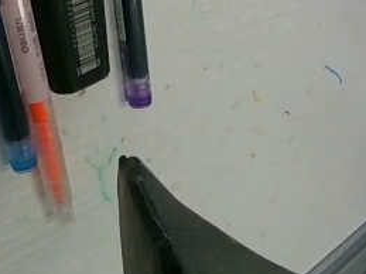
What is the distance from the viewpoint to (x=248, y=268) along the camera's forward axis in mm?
82

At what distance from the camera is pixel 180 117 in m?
0.247

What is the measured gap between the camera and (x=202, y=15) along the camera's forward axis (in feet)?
0.775

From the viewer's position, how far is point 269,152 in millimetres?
309

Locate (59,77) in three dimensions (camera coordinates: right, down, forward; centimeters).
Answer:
(-4.1, -2.0, 18.1)

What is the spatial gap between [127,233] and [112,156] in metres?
0.104

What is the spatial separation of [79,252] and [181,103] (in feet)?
0.250

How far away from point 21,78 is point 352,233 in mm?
313

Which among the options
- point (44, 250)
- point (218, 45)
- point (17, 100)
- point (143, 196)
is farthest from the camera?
point (218, 45)

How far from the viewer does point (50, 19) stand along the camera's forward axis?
16.9 cm

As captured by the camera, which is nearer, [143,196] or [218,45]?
[143,196]

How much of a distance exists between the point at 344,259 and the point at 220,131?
19.3 centimetres

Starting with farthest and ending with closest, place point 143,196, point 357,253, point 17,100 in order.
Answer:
point 357,253 > point 17,100 > point 143,196

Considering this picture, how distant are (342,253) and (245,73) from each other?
0.194 metres

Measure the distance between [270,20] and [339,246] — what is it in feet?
0.669

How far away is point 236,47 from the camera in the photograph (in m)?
0.259

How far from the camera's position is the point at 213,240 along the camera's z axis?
0.094 meters

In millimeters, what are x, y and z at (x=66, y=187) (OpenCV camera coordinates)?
(-43, 19, 203)

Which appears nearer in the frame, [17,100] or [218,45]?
[17,100]

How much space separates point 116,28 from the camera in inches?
8.02

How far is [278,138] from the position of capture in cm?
31.2

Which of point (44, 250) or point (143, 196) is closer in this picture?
point (143, 196)

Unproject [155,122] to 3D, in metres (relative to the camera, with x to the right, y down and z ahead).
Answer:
(-0.012, -0.007, 0.237)
